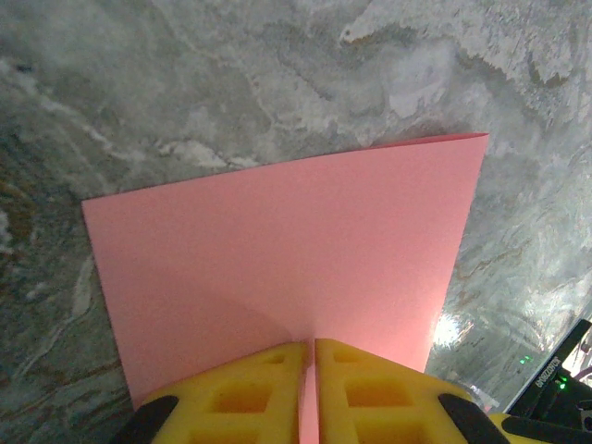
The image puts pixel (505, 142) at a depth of 12.3 cm.
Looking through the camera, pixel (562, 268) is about 24.6 cm away.
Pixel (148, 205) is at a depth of 5.5 cm.
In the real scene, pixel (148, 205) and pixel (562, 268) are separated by 28.1 cm, point to point.
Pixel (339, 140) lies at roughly 7.5 cm from the camera.
